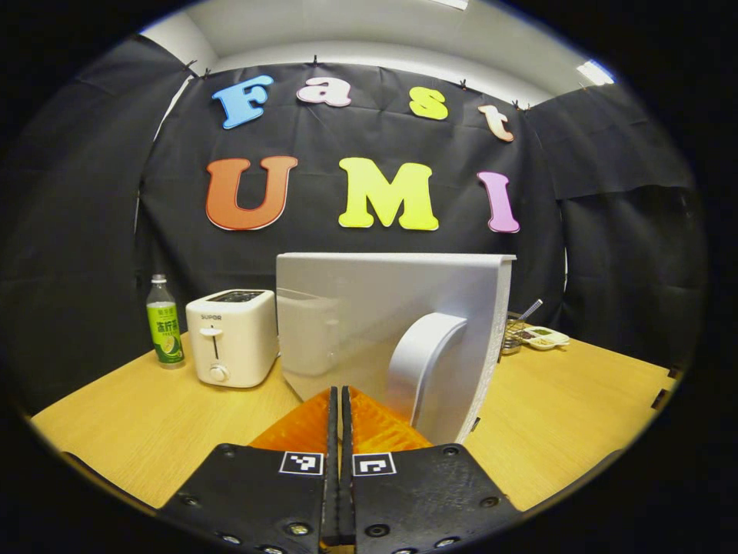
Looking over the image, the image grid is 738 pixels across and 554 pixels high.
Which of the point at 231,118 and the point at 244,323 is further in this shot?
the point at 231,118

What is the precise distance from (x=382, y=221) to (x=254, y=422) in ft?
2.37

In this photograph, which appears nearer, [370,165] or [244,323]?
[244,323]

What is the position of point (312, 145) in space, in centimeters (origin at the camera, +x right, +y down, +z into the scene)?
(-19.0, -53.2, 74.3)

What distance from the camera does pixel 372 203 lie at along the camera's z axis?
0.79 metres

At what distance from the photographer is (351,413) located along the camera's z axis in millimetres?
109

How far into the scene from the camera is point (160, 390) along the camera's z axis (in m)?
0.25

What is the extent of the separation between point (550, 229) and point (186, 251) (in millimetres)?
1496

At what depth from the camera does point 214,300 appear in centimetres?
36.1

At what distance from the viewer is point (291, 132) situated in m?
0.72

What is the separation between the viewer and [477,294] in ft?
0.39

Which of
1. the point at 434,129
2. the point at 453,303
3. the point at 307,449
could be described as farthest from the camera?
the point at 434,129

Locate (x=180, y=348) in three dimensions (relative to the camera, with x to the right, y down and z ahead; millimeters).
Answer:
(-359, 157, 350)

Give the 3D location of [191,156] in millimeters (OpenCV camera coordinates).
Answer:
(-640, -514, 622)

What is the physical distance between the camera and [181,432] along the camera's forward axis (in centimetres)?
17.4

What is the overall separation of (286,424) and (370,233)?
73.6cm

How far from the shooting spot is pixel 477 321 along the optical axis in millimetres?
117

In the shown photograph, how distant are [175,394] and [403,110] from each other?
4.060 ft

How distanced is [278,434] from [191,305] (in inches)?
12.75

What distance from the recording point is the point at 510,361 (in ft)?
1.50

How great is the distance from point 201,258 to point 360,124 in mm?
797

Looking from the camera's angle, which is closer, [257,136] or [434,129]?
[257,136]

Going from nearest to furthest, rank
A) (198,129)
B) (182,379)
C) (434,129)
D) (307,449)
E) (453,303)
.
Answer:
(307,449)
(453,303)
(182,379)
(198,129)
(434,129)
